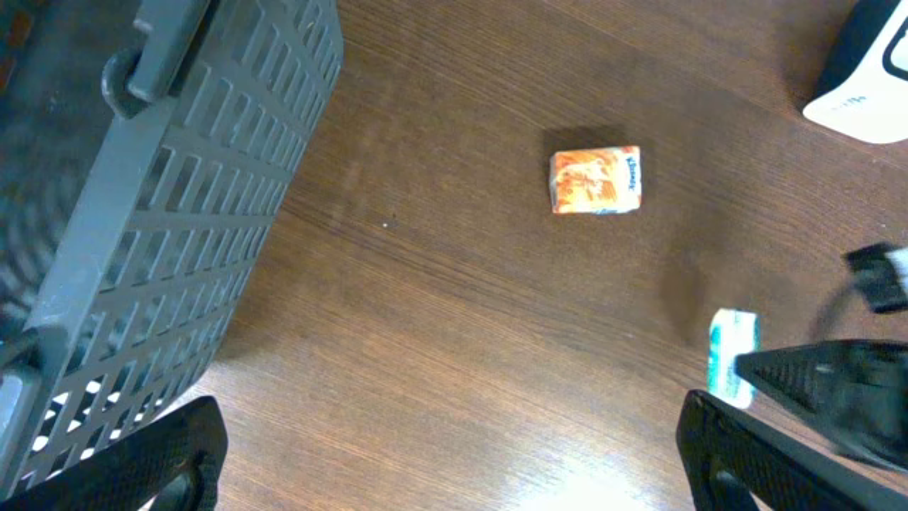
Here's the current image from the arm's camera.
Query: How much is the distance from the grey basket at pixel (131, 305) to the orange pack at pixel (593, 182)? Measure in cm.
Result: Close to 33.8 cm.
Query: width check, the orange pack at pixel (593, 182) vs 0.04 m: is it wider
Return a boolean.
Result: True
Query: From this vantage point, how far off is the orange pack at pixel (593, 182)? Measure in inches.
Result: Roughly 15.6 in.
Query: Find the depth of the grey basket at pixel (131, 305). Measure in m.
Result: It's about 0.213 m away.
